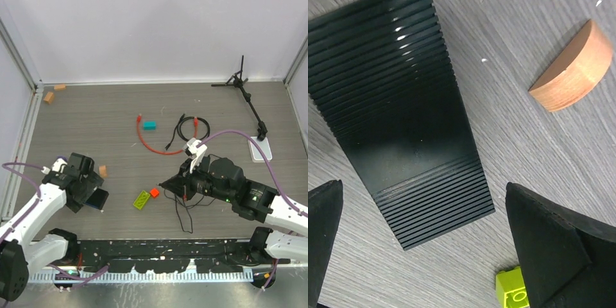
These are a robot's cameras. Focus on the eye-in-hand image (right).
Laterally, the ribbed black plastic switch at (393, 116) lies away from the gripper tips by 0.014 m left.
Projected onto the approach axis, the distance from the fingertips to the ribbed black plastic switch at (393, 116) comes to 0.018 m.
